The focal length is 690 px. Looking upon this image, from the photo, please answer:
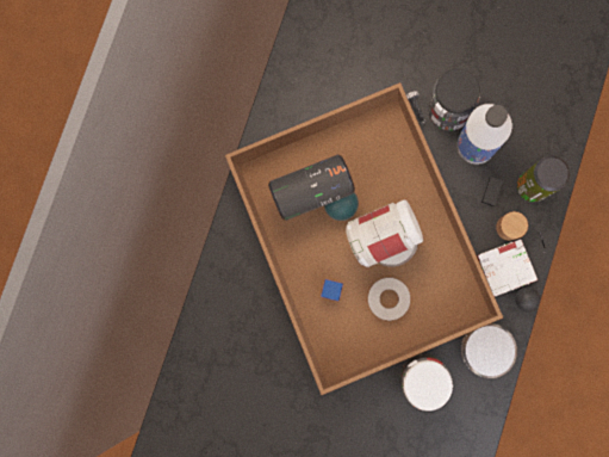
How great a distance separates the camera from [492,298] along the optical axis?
1040mm

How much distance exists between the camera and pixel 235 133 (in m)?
1.71

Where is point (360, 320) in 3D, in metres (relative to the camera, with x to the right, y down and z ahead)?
(0.092, 0.150, 1.129)

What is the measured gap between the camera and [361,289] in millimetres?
1134

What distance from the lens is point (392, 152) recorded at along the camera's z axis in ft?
3.77

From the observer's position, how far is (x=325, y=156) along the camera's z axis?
1.16m

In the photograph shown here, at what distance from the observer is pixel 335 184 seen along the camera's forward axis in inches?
41.05

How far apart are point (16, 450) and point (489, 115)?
0.86 m

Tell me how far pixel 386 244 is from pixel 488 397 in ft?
1.04

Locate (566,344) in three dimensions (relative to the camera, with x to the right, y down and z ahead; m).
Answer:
(0.723, 0.320, 1.860)

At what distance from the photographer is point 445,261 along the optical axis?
1.12 meters

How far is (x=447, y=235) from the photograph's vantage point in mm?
1127

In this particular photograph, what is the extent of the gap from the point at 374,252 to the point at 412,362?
0.18m

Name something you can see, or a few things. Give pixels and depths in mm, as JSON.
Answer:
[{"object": "can", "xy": [489, 351], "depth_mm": 1073}, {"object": "bottle", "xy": [484, 133], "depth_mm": 975}, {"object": "cube", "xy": [331, 290], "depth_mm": 1110}]

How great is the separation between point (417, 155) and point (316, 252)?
234 mm
